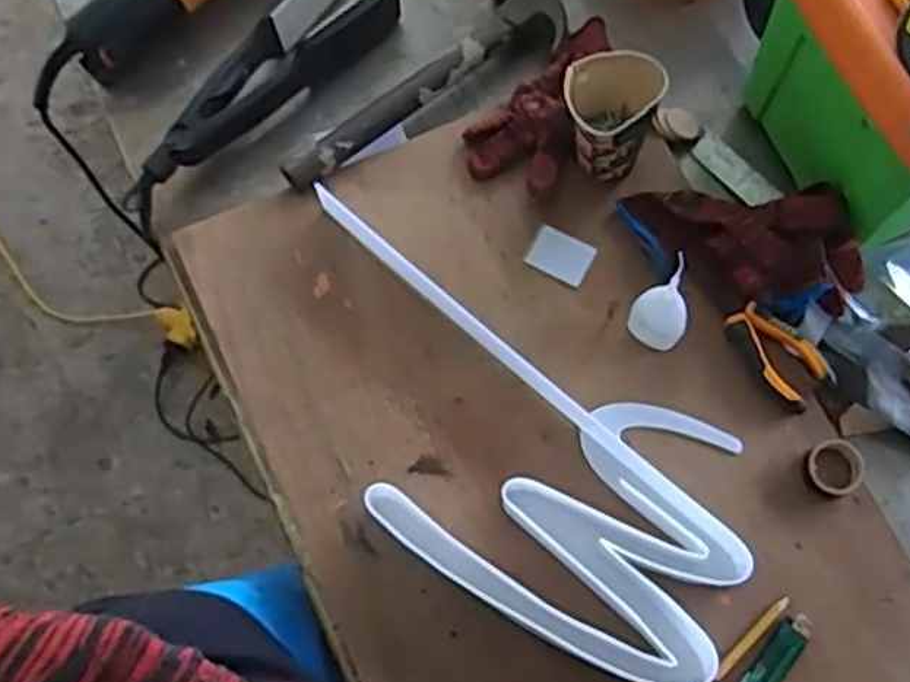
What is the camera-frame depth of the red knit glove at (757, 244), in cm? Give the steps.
Edges: (619, 205), (843, 198)
Physical span across the line of sight ≈ 18.6 cm
Span in the image = √((843 − 619)² + (205 − 198)²) = 224 px
Focal length ≈ 880 px
Depth = focal length × physical span / span in the image = 880 × 18.6 / 224 = 73.1 cm
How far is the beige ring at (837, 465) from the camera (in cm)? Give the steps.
Edges: (803, 468), (865, 468)
Physical span across the line of sight ≈ 4.8 cm
Span in the image = 865 − 803 = 62 px
Depth = focal length × physical span / span in the image = 880 × 4.8 / 62 = 68.1 cm
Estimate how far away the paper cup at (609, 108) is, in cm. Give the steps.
Edges: (615, 50), (615, 182)
Physical span across the line of sight ≈ 11.0 cm
Span in the image = 182 − 50 = 132 px
Depth = focal length × physical span / span in the image = 880 × 11.0 / 132 = 73.3 cm
